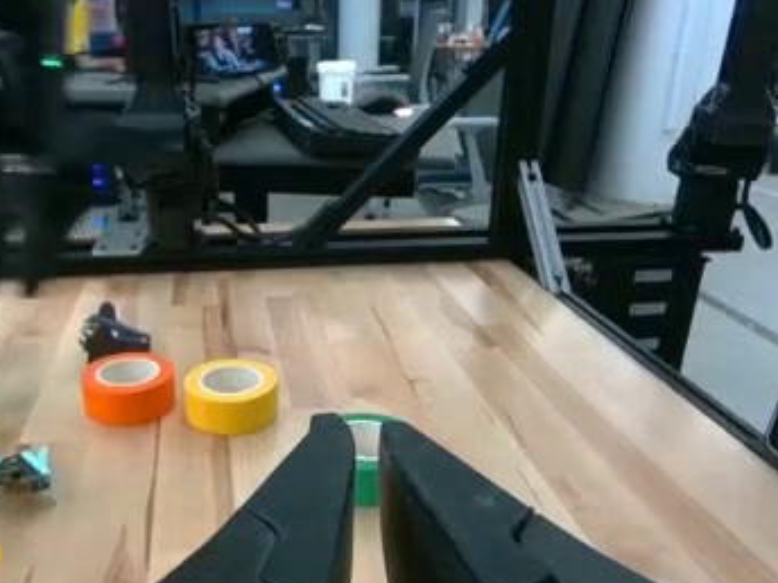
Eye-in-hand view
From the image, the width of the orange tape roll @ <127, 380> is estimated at 0.059 m.
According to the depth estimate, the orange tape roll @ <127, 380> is 0.502 m from the camera.
